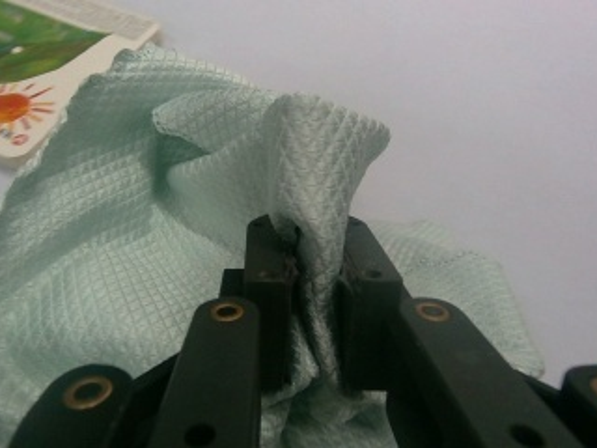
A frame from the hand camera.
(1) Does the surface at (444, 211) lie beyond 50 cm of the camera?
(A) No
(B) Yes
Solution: (A) No
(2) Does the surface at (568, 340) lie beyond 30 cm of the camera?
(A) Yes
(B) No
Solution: (B) No
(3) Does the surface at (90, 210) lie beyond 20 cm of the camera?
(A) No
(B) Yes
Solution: (A) No
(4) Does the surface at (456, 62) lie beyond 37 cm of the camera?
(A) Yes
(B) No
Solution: (B) No
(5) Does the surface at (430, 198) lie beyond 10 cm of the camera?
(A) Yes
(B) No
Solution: (A) Yes
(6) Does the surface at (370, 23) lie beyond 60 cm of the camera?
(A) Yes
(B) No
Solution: (B) No
